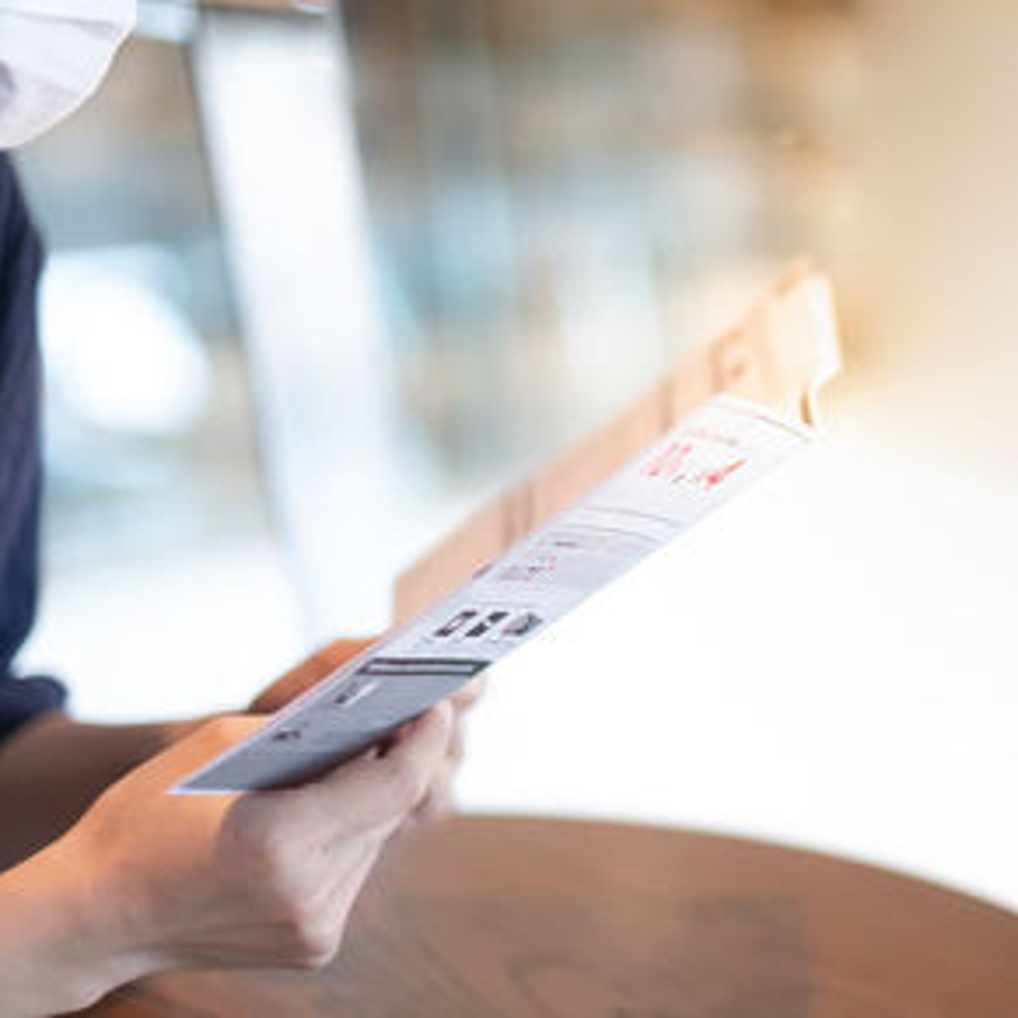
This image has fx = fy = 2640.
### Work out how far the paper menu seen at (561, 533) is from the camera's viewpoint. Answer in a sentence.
Relative to the camera, the paper menu seen at (561, 533) sits at a depth of 96.3 centimetres.

